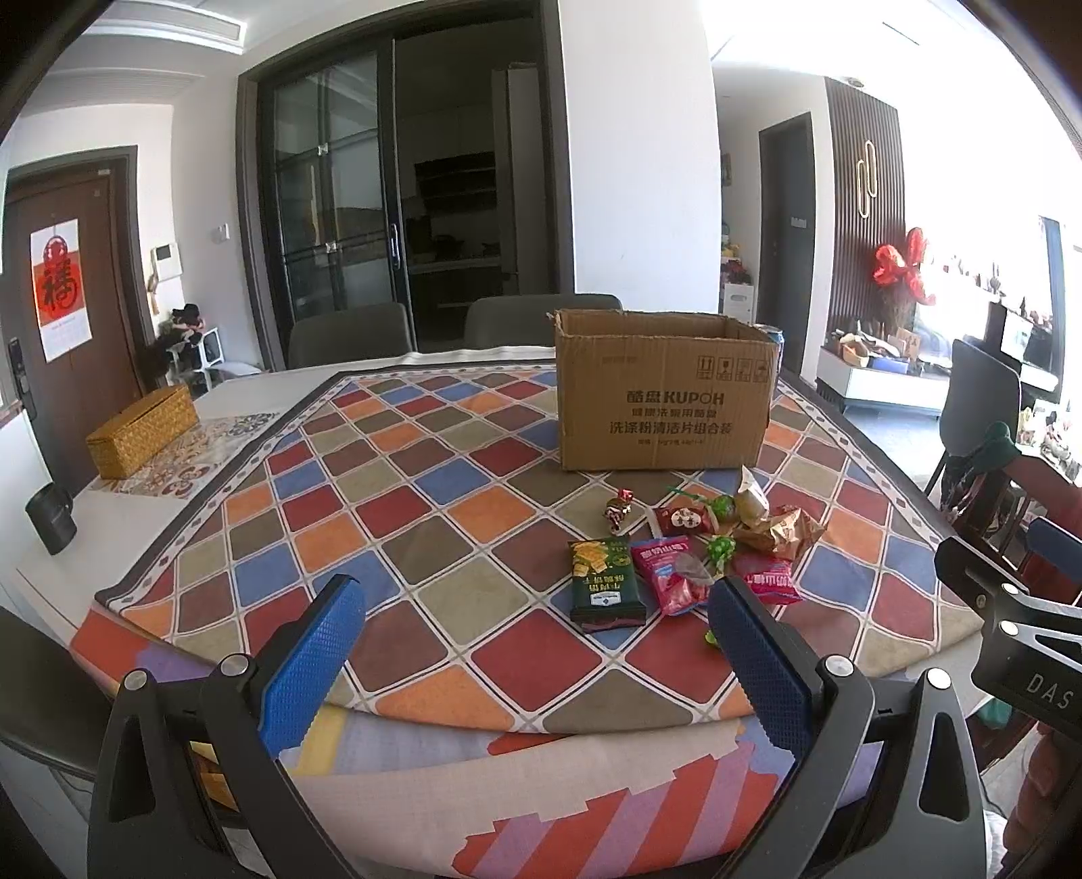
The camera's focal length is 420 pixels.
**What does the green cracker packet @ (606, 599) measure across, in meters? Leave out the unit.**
0.048

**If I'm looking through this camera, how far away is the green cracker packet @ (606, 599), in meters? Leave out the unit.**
0.274

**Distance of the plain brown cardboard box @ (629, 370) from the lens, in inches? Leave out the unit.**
15.2

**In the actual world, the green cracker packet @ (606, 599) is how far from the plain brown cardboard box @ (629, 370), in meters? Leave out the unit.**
0.218

